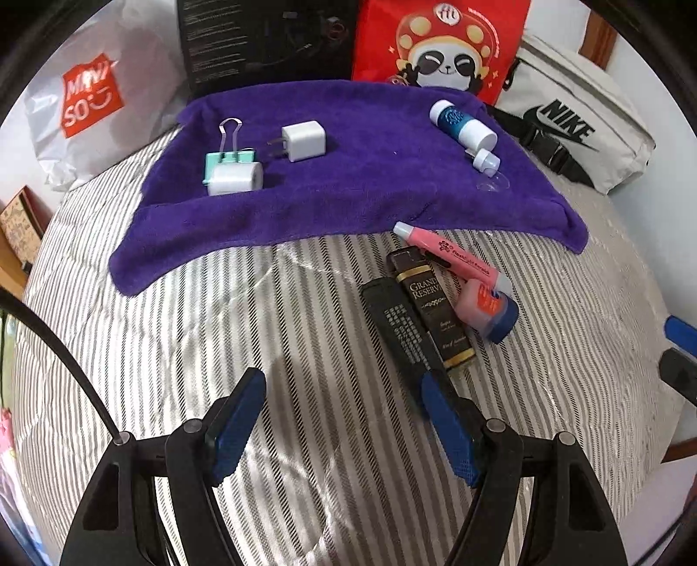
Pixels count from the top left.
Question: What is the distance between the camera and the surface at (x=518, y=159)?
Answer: 7.9 in

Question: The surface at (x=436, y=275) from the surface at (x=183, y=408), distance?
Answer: 6.7 in

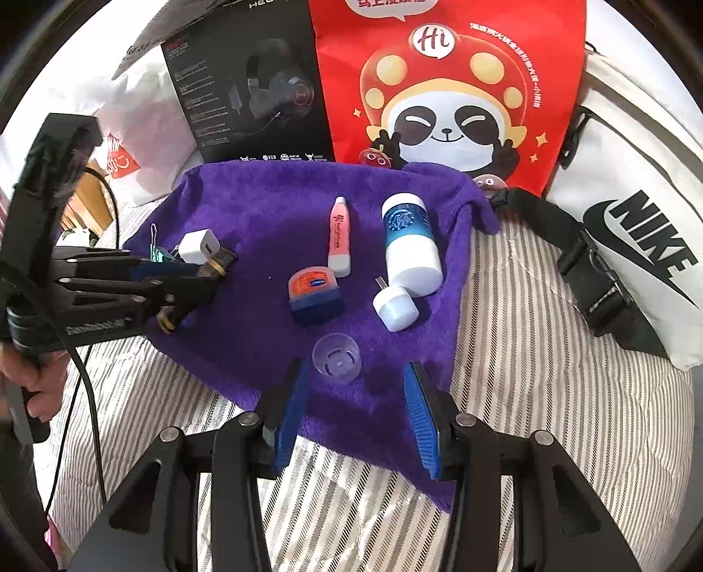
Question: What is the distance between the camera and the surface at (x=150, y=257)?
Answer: 9.4 in

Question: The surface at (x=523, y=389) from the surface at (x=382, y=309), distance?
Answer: 4.3 in

